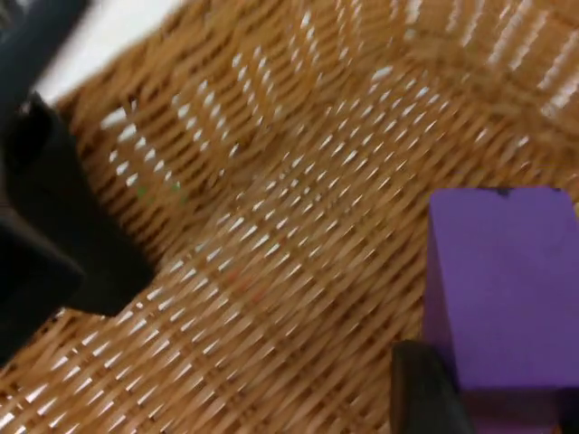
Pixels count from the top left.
distance camera the block at (502,289)
No need to be exact. Don't use digits.
Answer: Four inches.
For point (524,255) and point (23,371), whose distance to the camera is larger?
Answer: Point (23,371).
depth of point (481,266)
No need to be exact. Don't use digits.
Answer: Five inches.
what depth is point (510,222) at
No need to be exact. Don't use digits.
Answer: Five inches.
